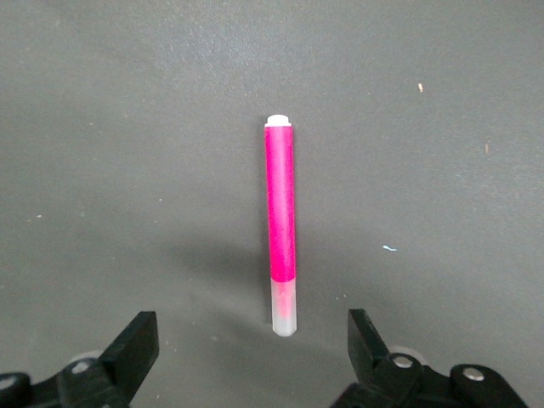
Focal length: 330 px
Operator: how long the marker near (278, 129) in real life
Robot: 138 millimetres
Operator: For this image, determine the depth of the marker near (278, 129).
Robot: 184 millimetres
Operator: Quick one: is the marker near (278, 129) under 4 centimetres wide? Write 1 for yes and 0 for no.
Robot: 1
